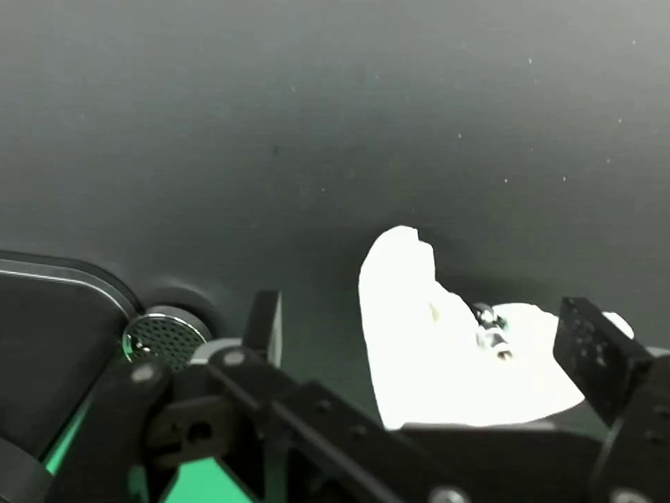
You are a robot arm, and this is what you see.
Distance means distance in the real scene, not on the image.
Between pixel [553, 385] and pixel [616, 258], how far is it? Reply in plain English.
Measured in 3D, the distance from pixel [616, 258] to pixel [553, 385] is 220 millimetres.
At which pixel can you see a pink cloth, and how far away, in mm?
I can't find the pink cloth in this picture.
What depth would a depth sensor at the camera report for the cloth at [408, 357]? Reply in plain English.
Along the camera's viewing axis, the cloth at [408, 357] is 323 millimetres out.
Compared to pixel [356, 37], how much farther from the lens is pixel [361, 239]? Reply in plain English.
Pixel [361, 239] is farther from the camera than pixel [356, 37] by 83 millimetres.
